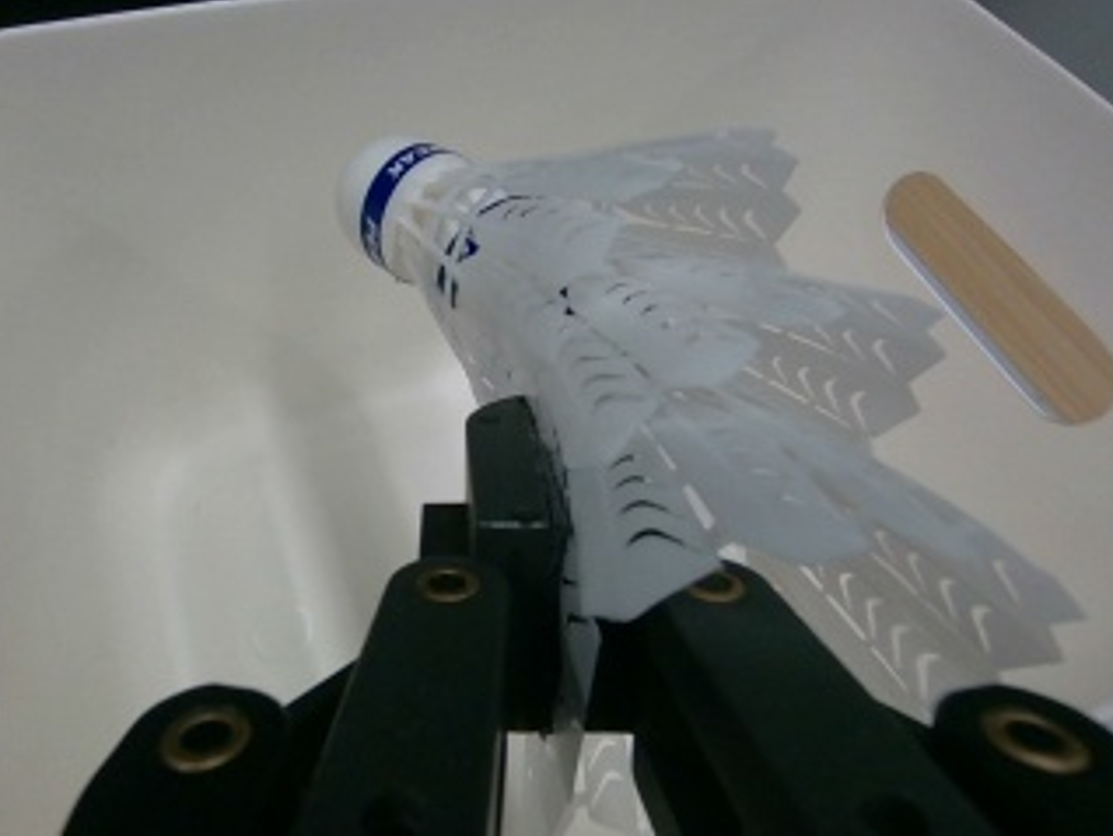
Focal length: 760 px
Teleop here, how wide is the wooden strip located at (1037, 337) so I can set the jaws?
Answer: roughly 2.1 cm
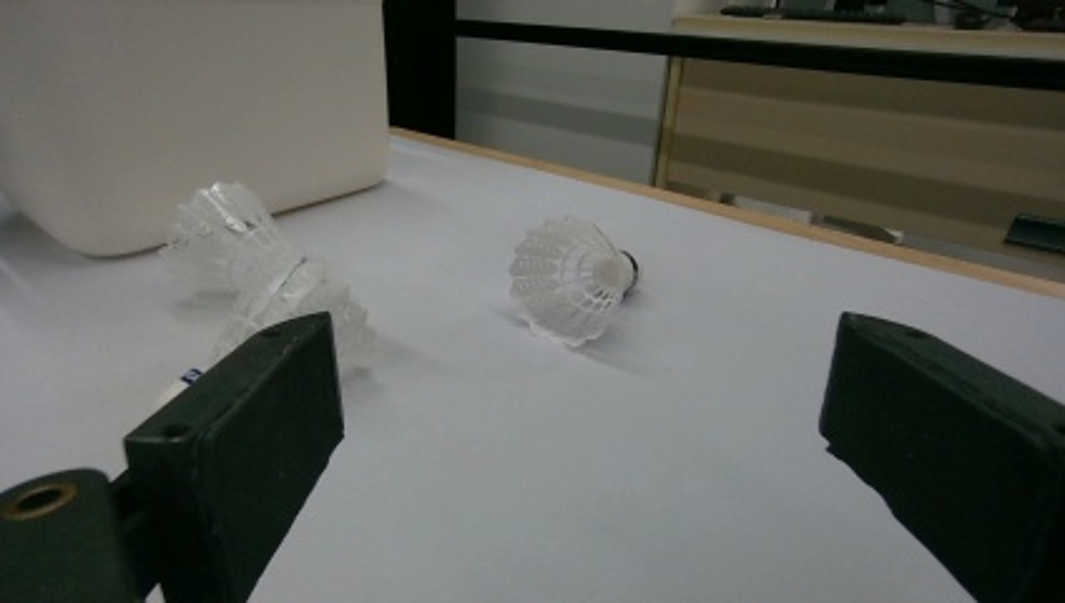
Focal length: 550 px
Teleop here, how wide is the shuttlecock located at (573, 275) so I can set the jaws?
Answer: roughly 5.7 cm
